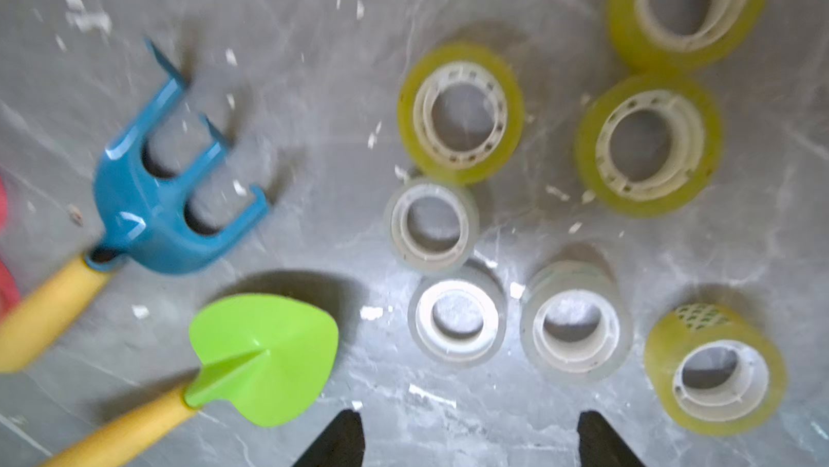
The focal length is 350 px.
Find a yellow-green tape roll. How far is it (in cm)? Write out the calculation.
Location: (728, 408)
Opposite edges: (672, 418), (751, 326)
Span in the image = √((751 - 672)² + (418 - 326)²) = 121 px
Real span ≈ 4.7 cm
Distance from the camera = focal length × real span / span in the image = 350 × 4.7 / 121 = 13.6 cm
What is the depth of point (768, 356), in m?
0.136
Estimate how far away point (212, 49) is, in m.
0.159
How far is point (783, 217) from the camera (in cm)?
14.0
